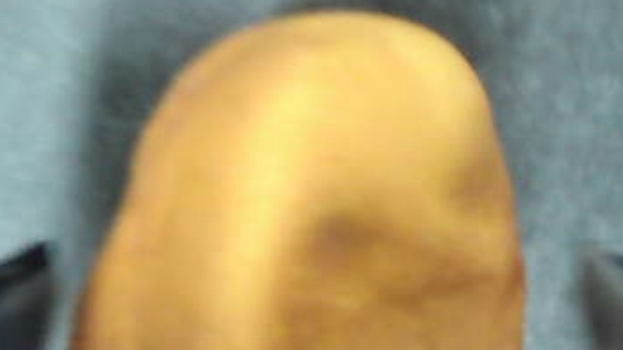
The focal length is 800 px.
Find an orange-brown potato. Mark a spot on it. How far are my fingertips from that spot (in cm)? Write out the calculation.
Where the fingertips would meet: at (320, 261), depth ~ 13.4 cm
Orange-brown potato: at (304, 300), depth ~ 9.4 cm
Ahead = object depth - fingertip depth = 9.4 - 13.4 = -4.0 cm
Right of the fingertips ~ -0.2 cm
Down from the fingertips ~ -0.3 cm
Distance = sqrt(ahead**2 + right**2 + down**2) = sqrt((-4.0)**2 + (-0.2)**2 + (-0.3)**2) = 4.0 cm
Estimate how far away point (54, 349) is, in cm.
15.5
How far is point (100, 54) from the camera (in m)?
0.15
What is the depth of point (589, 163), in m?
0.15
